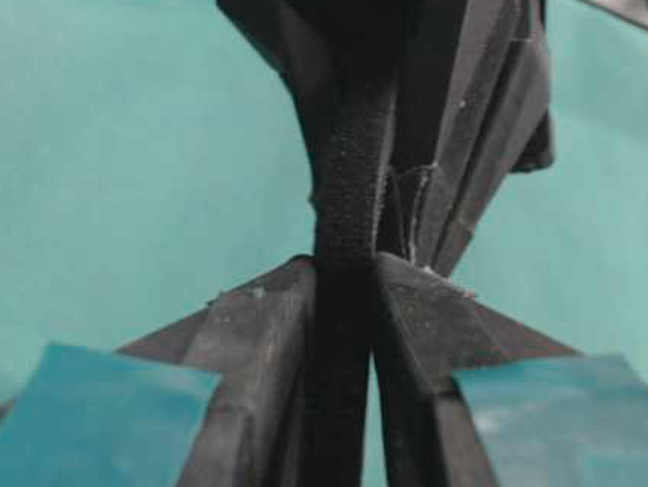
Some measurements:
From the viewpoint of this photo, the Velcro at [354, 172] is 6.5 inches away.
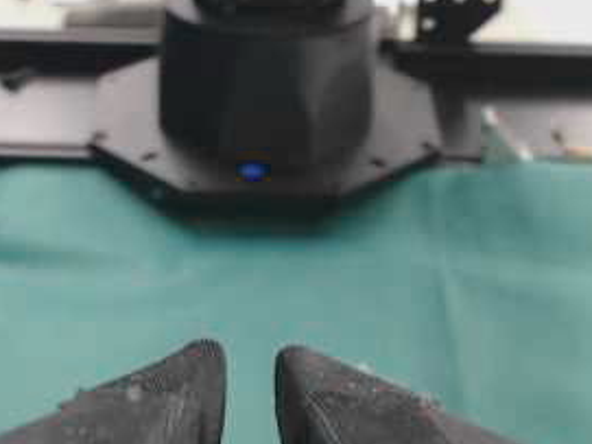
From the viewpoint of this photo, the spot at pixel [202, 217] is 29.9 inches away.
